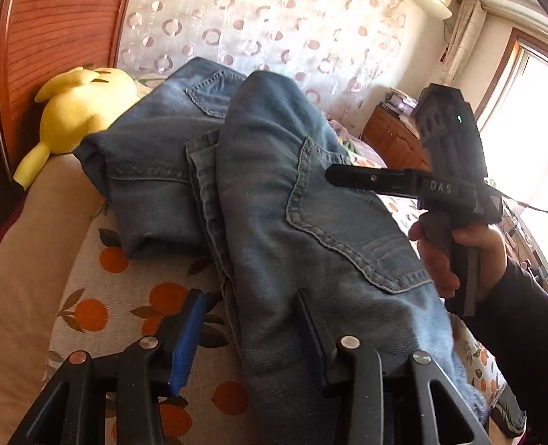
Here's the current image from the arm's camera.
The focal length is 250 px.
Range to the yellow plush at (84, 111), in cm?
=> 36.9 cm
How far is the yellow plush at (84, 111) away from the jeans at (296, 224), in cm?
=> 53.0 cm
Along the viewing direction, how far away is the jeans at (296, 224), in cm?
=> 12.8 cm
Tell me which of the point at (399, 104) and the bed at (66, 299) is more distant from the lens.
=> the point at (399, 104)
